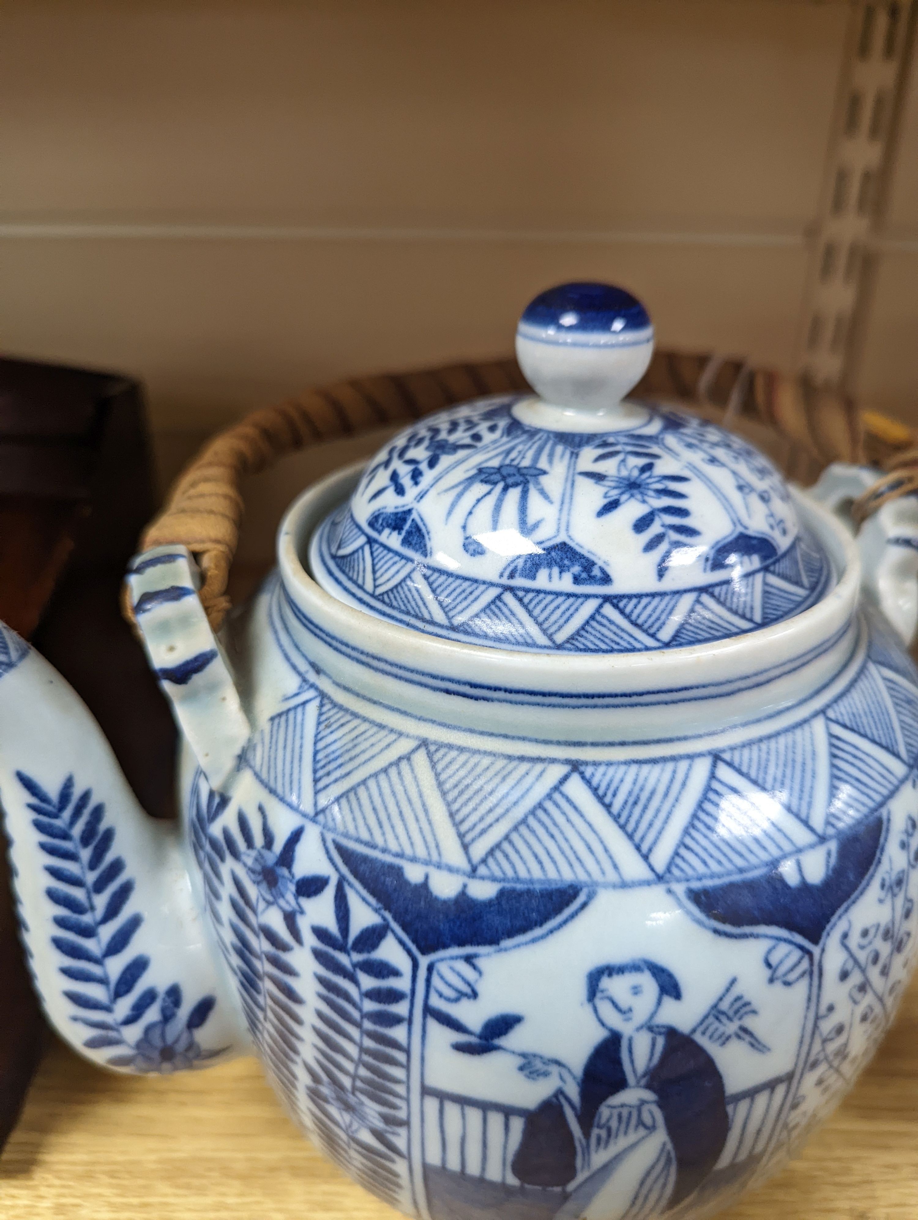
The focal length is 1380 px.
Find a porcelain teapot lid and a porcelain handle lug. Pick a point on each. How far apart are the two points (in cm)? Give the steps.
Porcelain teapot lid: pixel (573, 506), depth ≈ 24.1 cm
Porcelain handle lug: pixel (188, 659), depth ≈ 22.8 cm
Offset in the image plane ≈ 7.0 cm
Depth offset = 24.1 − 22.8 = 1.3 cm
Distance = √(offset in the image plane² + depth offset²) = √(7.0² + 1.3²) = 7.1 cm
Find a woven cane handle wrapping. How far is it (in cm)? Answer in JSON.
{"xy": [445, 387], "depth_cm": 32.7}
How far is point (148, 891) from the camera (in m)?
0.253
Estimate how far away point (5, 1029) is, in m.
0.285
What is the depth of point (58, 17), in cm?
35.1
